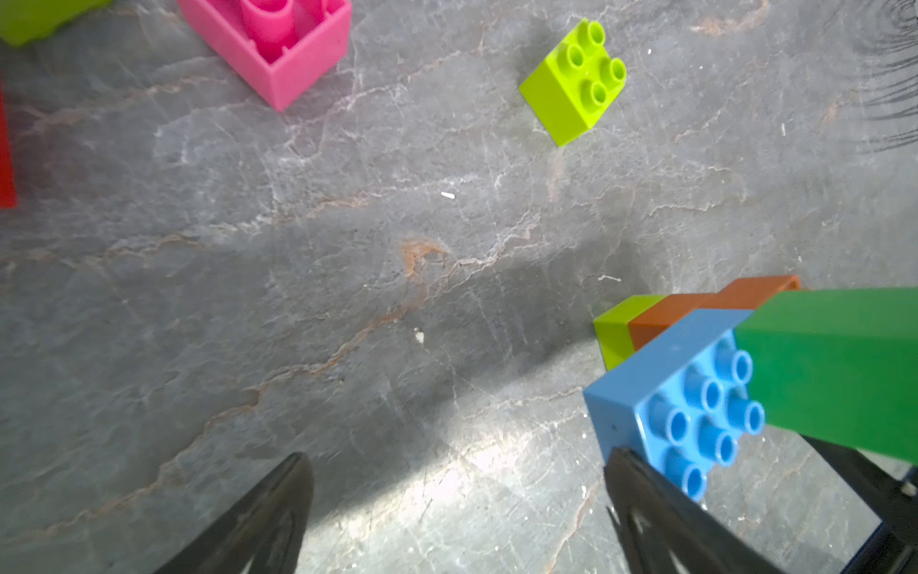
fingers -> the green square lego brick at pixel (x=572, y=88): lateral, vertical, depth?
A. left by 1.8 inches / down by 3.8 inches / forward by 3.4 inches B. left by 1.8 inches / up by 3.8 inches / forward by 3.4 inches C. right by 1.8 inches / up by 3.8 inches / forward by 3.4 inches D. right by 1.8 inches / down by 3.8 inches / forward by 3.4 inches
C
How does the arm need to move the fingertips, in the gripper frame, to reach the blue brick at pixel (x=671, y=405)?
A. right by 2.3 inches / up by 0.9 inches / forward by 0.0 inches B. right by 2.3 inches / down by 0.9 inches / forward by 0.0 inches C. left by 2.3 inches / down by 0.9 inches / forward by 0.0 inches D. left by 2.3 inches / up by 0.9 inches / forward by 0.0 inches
A
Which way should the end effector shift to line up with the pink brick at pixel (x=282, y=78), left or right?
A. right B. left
B
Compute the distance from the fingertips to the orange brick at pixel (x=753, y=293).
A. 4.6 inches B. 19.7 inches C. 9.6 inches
A
